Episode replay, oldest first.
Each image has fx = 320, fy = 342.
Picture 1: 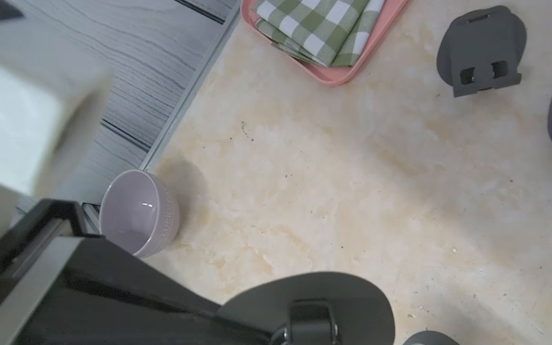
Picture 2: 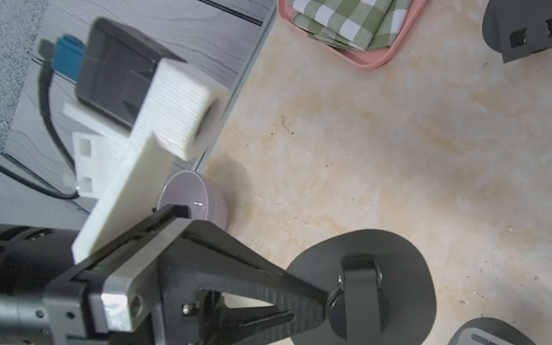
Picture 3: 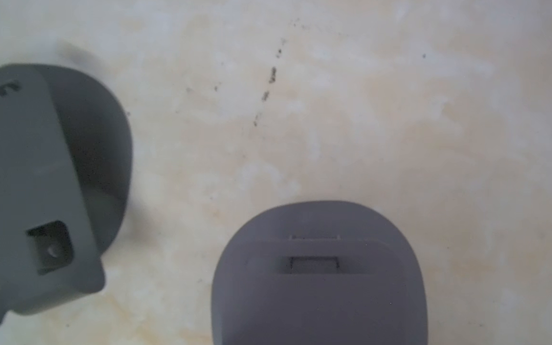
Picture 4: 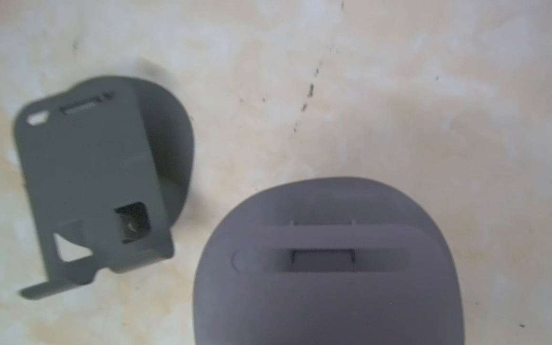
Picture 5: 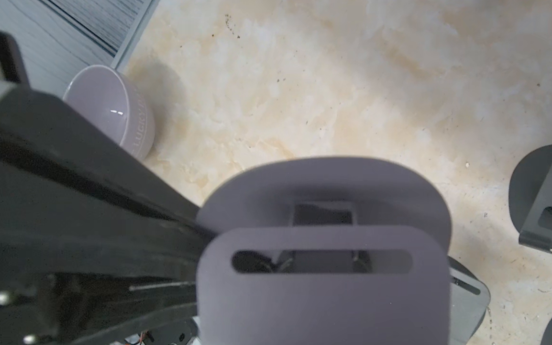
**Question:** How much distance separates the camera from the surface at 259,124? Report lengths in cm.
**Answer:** That's 39.2cm.

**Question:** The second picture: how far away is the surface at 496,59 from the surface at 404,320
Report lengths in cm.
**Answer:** Just about 28.5cm.

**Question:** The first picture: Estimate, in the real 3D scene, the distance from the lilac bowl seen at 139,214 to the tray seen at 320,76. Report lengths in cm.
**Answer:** Best guess: 31.8cm.

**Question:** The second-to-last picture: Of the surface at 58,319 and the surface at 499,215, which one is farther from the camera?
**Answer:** The more distant is the surface at 58,319.

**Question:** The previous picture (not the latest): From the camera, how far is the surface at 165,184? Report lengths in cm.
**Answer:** About 16.1cm.

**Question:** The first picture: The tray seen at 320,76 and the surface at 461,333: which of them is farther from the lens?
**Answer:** The more distant is the tray seen at 320,76.

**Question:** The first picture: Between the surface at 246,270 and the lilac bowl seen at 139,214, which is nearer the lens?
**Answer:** It looks like the surface at 246,270 is nearer.

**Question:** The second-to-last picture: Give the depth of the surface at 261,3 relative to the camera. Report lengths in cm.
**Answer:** Depth: 17.9cm.

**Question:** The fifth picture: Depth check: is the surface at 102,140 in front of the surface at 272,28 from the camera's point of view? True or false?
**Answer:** true

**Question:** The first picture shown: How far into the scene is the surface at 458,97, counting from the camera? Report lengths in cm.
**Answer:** 33.3cm from the camera.

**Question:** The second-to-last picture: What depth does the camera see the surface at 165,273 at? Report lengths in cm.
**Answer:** Roughly 16.1cm.

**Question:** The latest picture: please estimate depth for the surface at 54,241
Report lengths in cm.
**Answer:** It's about 7.7cm away.

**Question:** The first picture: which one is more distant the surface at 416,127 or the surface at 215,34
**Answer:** The surface at 215,34 sits farther back.

